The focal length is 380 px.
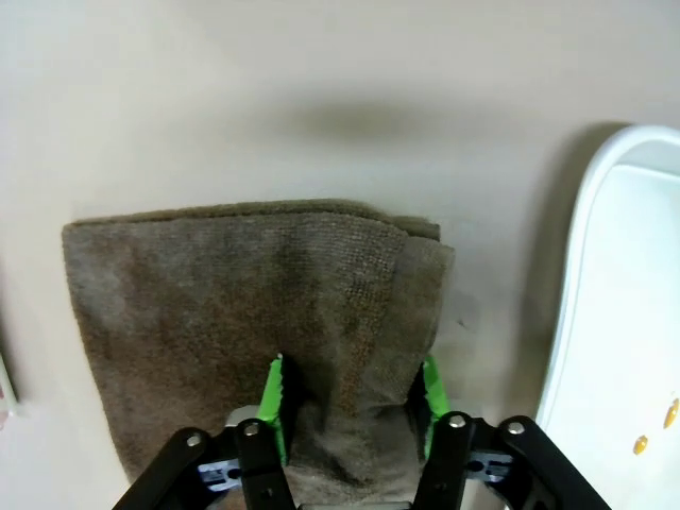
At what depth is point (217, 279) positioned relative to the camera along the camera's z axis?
0.143m

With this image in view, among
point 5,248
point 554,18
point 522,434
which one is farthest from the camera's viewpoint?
point 5,248

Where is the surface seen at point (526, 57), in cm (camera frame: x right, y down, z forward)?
(7.6, -8.4, 12.9)

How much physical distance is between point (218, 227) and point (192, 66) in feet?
0.219

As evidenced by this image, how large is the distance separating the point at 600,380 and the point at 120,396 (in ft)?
0.784

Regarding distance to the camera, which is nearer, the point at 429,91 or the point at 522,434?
the point at 522,434

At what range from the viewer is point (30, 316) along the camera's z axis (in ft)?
0.520

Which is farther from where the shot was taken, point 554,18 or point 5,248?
point 5,248

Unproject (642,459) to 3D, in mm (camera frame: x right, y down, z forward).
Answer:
(200, 129, 176)

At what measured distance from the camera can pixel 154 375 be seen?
154 millimetres

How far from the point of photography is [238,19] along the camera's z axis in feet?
0.419

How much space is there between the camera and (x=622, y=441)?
0.559 ft

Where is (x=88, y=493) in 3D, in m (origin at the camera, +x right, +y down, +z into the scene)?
(-0.169, 0.154, 0.188)

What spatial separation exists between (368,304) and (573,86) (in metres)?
0.126

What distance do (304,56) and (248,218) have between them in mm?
65

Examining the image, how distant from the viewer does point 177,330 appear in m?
0.149

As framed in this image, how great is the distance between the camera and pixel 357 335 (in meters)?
0.138

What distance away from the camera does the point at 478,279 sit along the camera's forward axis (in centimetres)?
15.1

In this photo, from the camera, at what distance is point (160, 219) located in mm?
140

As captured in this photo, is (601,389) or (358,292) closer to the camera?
(358,292)

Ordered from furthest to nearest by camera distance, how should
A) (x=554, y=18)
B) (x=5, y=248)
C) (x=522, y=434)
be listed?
(x=5, y=248) > (x=554, y=18) > (x=522, y=434)

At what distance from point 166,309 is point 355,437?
93 mm

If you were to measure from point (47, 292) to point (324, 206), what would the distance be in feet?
0.481
